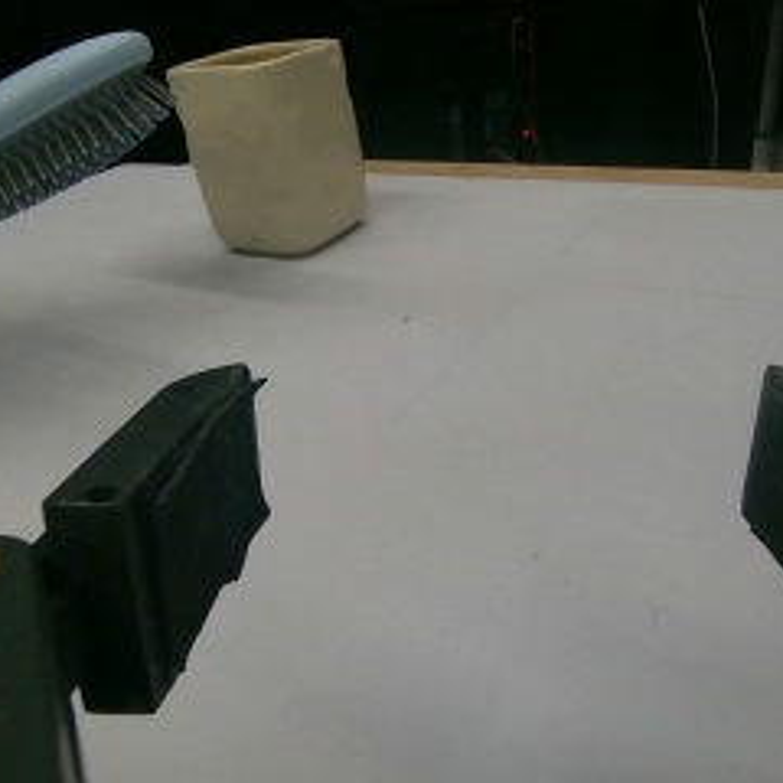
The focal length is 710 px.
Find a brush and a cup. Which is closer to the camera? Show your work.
Brush: pixel (63, 115), depth ≈ 28.2 cm
Cup: pixel (265, 112), depth ≈ 37.3 cm
Depths: 28.2 < 37.3
Closer to the camera: brush
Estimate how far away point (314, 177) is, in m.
0.403
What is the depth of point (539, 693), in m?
0.163
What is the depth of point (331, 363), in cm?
30.8
